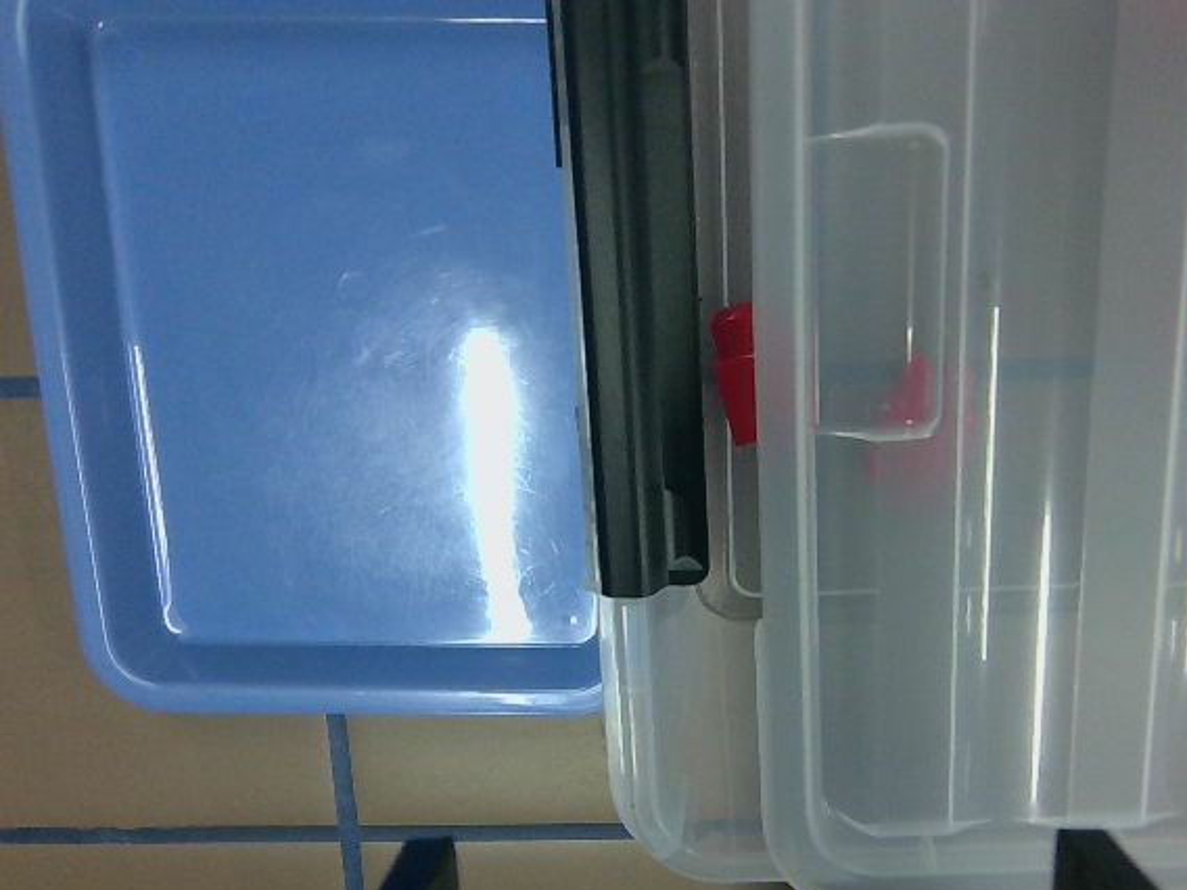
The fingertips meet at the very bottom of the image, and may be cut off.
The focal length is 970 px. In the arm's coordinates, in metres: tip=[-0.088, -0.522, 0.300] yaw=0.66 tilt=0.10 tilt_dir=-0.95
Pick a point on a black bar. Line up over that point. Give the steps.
Black bar: pixel (638, 314)
Where the gripper would land: (706, 490)
Gap right in the picture ≈ -0.021 m
Gap up in the picture ≈ 0.085 m
Picture right, in the arm's axes = (cos(yaw), sin(yaw)) = (cos(0.66), sin(0.66)) = (0.790, 0.613)
Picture up, in the arm's axes = (-sin(yaw), cos(yaw)) = (-0.613, 0.790)
Move = gap right × picture right + gap up × picture up = -0.021 × (0.790, 0.613) + 0.085 × (-0.613, 0.790) = (-0.069, 0.054) m
Goal = tip + move = (-0.088, -0.522) + (-0.069, 0.054) = (-0.157, -0.468) m
Distance to move = √((-0.069)² + 0.054²) = 0.088 m
Lined up already (within 0.02 m)? 0.088 ≥ 0.02, so no
